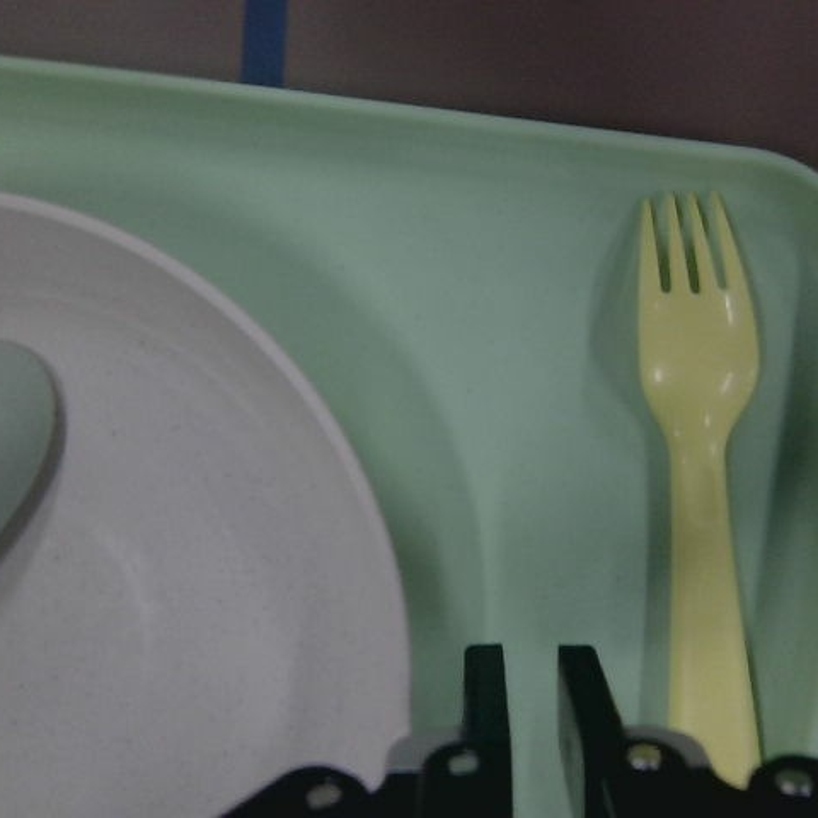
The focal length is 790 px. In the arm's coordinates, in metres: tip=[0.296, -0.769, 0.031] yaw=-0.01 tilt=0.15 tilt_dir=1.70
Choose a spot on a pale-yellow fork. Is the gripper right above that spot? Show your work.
Pale-yellow fork: at (697, 495)
Where the gripper would land: (524, 661)
Gap right in the picture ~ 0.040 m
Gap up in the picture ~ 0.038 m
Picture right, in the arm's axes = (cos(yaw), sin(yaw)) = (cos(-0.01), sin(-0.01)) = (1.000, -0.010)
Picture up, in the arm's axes = (-sin(yaw), cos(yaw)) = (0.010, 1.000)
Move = gap right * picture right + gap up * picture up = 0.040 * (1.000, -0.010) + 0.038 * (0.010, 1.000) = (0.040, 0.038) m
Target = tip + move = (0.296, -0.769) + (0.040, 0.038) = (0.336, -0.731) m
Distance to move = sqrt(0.040**2 + 0.038**2) = 0.055 m
Lined up (within 0.02 m)? 0.055 >= 0.02, so no
